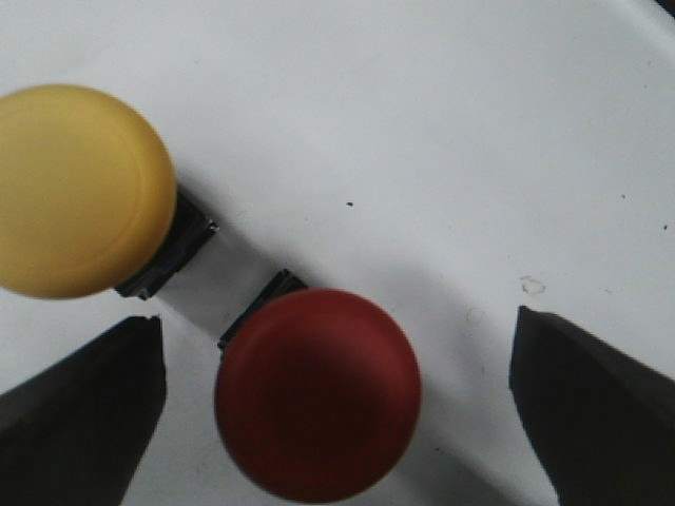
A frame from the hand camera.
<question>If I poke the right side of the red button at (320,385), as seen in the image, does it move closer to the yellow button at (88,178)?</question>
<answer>yes</answer>
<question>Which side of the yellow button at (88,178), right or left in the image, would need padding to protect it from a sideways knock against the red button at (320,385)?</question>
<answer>right</answer>
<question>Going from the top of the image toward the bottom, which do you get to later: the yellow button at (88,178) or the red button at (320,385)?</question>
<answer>the red button</answer>
